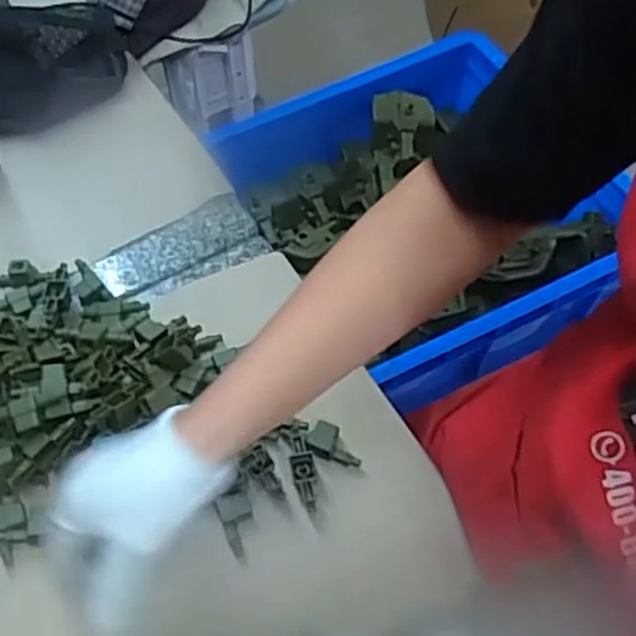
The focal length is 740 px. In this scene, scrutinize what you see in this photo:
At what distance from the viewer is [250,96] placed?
142.1cm

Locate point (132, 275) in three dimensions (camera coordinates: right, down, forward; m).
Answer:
(-0.179, -0.040, 0.703)

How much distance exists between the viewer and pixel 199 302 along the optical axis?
26.82 inches

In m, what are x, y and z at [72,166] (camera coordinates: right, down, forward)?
(-0.264, -0.163, 0.783)

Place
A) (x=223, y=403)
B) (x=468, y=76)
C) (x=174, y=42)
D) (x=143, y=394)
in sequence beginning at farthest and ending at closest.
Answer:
1. (x=174, y=42)
2. (x=468, y=76)
3. (x=143, y=394)
4. (x=223, y=403)

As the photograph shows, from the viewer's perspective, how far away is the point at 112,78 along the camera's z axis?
0.82m

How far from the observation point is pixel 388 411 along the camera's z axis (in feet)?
2.04

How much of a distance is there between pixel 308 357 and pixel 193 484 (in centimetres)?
9.5

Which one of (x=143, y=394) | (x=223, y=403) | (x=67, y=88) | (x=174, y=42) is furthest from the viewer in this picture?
(x=174, y=42)

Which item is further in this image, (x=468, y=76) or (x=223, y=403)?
(x=468, y=76)

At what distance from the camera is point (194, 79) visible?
1.28m

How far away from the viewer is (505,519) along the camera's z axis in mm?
502

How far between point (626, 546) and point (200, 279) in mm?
451

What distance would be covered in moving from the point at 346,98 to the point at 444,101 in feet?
0.46

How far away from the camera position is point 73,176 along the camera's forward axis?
2.581 feet

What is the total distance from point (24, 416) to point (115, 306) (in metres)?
0.14

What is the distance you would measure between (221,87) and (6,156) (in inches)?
25.91

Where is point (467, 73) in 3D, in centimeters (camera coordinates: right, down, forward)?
(19.7, -32.6, 102.3)

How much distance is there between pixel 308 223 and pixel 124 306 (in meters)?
0.38

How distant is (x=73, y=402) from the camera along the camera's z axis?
0.59 metres

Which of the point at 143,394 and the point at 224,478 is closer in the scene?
the point at 224,478

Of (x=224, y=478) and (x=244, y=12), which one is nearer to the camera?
(x=224, y=478)

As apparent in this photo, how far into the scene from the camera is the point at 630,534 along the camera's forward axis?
35.4cm
